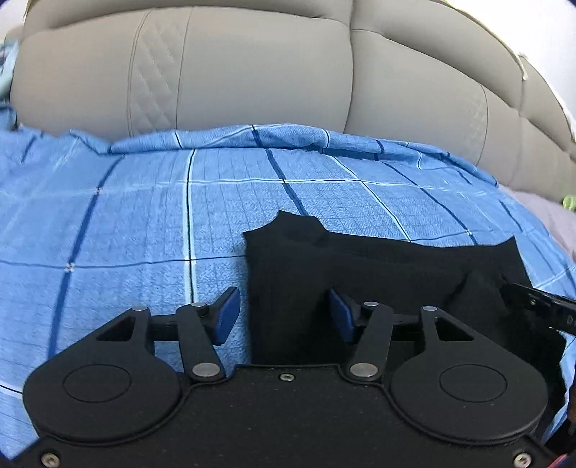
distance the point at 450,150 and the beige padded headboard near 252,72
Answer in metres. about 0.48 m
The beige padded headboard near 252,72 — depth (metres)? about 0.40 m
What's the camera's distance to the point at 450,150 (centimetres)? about 54 cm
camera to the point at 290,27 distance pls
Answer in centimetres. about 39 cm
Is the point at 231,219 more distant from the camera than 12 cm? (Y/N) Y
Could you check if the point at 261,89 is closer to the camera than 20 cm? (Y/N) N
